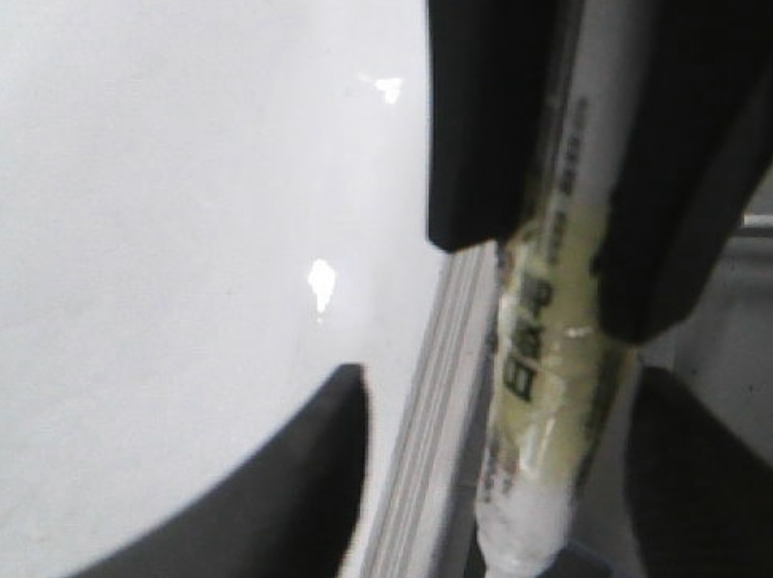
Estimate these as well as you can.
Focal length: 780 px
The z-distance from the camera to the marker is 10.0 centimetres.
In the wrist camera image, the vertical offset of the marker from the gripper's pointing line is 1.3 centimetres up.
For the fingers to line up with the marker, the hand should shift 0.5 centimetres right.
